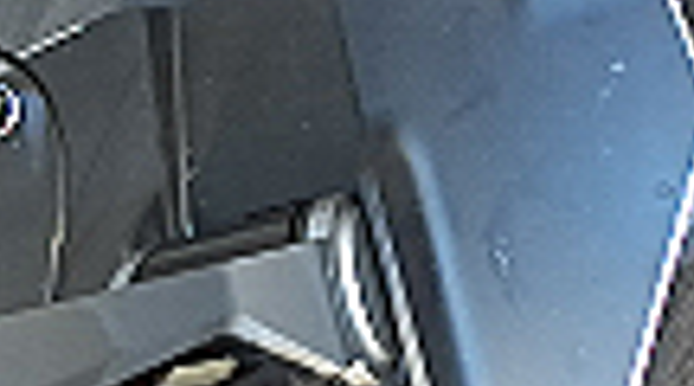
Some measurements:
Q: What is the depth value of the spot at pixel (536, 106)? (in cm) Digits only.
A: 38.9
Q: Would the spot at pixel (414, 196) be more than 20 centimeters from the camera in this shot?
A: yes
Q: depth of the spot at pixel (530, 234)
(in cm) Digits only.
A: 38.1
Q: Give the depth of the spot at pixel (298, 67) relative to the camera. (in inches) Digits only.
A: 19.3
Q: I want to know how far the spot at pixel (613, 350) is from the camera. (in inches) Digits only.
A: 13.7
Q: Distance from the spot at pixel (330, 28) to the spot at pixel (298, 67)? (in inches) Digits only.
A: 1.7
